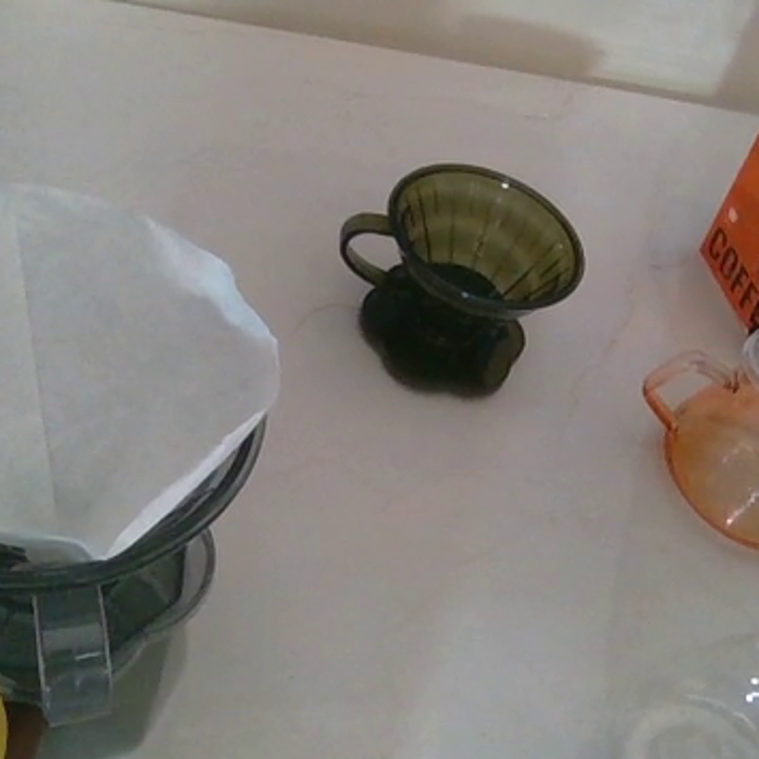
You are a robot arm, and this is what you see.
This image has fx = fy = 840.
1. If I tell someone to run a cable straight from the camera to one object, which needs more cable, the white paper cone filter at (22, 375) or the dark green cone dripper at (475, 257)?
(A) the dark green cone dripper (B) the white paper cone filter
A
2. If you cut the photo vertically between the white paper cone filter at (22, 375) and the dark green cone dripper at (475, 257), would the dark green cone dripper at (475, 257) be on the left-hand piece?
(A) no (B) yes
A
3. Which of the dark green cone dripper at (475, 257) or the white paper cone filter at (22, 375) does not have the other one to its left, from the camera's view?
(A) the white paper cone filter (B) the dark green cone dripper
A
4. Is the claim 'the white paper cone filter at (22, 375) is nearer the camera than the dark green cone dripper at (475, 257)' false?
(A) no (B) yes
A
